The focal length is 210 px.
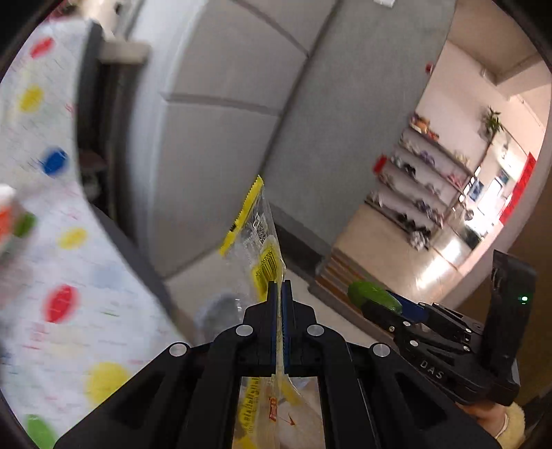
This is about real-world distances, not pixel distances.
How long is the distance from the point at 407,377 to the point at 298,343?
0.04 m

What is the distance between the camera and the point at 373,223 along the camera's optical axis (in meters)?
1.82

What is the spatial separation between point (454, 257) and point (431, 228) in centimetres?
51.2

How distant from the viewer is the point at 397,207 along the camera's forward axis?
2.13 meters

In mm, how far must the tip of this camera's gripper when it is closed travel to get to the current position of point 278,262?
19

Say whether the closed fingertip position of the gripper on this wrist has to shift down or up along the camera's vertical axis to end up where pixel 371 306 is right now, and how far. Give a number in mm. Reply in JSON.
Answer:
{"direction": "down", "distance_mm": 35}

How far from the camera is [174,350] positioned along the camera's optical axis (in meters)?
0.06

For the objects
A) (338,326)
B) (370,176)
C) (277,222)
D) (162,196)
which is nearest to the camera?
(162,196)

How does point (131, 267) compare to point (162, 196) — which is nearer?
point (131, 267)

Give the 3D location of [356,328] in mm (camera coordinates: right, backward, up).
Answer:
(352, -833, -411)

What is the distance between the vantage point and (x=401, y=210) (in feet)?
6.97

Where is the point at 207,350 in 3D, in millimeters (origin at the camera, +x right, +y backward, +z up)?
(-27, -71, -45)

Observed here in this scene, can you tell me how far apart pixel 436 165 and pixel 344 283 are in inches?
71.89

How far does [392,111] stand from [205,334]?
0.88 m

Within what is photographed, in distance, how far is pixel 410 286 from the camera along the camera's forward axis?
123.4 centimetres

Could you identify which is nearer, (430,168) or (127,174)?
(127,174)

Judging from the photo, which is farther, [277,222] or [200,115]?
[277,222]

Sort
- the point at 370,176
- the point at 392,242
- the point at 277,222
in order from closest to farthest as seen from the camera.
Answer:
the point at 370,176 → the point at 277,222 → the point at 392,242

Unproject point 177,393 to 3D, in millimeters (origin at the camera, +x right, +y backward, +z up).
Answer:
(-32, -48, -50)

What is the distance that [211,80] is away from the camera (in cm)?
36.5

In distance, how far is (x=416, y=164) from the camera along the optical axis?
1859 millimetres

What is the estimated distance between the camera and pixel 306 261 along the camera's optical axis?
1.00 meters

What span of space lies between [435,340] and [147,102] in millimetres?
626

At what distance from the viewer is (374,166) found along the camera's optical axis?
0.71 m

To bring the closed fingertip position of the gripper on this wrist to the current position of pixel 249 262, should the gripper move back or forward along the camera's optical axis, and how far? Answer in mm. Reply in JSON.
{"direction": "forward", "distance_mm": 32}

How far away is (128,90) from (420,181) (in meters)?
2.49

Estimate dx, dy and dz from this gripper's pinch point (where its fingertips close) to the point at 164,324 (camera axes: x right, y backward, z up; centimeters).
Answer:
(-10.8, -3.9, -5.0)
